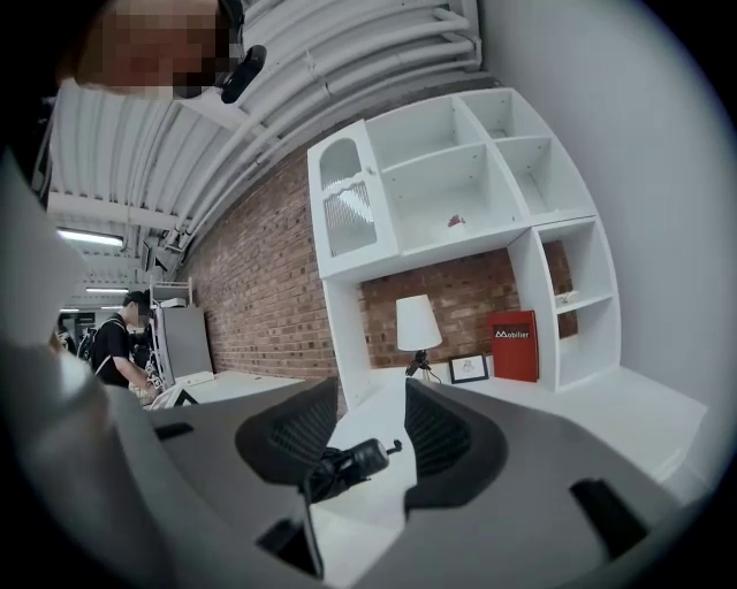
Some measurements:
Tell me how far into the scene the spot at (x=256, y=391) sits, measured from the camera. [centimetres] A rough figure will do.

91 centimetres.

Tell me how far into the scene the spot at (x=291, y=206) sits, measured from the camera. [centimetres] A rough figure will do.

115 centimetres.

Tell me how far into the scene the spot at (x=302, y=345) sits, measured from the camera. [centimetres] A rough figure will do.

108 centimetres.

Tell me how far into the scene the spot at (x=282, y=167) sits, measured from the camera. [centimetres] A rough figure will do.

124 centimetres.

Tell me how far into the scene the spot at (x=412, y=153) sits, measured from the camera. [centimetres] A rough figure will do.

75 centimetres.

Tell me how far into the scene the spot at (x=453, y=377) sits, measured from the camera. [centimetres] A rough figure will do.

64 centimetres.

